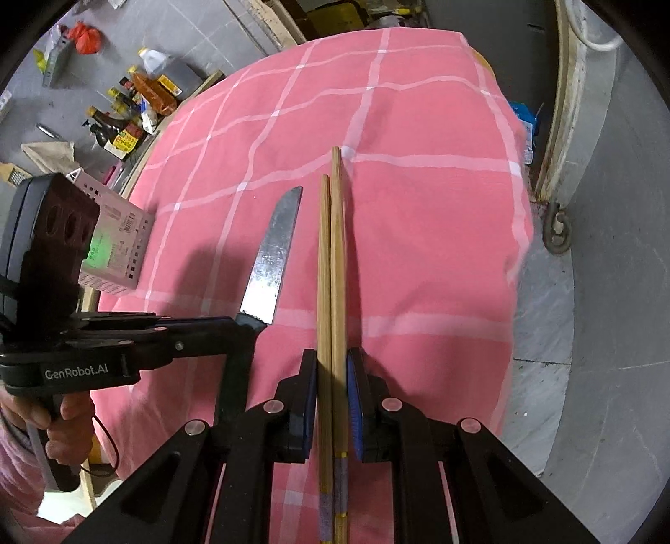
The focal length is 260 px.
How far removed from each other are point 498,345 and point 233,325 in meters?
0.147

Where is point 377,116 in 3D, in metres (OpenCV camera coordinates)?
(0.034, -0.129, 0.155)

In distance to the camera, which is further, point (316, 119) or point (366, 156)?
point (316, 119)

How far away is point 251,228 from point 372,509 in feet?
0.621

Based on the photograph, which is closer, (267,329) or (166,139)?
(267,329)

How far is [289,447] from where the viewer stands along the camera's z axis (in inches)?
2.52

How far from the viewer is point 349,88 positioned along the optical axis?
0.595 feet

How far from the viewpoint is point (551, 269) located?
62.8 cm

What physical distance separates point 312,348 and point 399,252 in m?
0.064

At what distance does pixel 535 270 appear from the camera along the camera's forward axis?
656 mm

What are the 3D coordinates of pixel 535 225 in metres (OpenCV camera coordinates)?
(0.736, -0.237, 0.684)

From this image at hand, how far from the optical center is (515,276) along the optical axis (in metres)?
0.103

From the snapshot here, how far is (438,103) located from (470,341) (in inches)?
6.56

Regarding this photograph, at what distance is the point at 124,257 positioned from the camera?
0.232m

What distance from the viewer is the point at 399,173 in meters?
0.134

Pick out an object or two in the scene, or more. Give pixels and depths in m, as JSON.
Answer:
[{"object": "pink cloth", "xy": [419, 209], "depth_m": 0.124}, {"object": "pale perforated basket", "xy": [122, 243], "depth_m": 0.228}]

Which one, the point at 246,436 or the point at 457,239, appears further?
the point at 457,239

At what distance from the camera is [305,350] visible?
118 millimetres
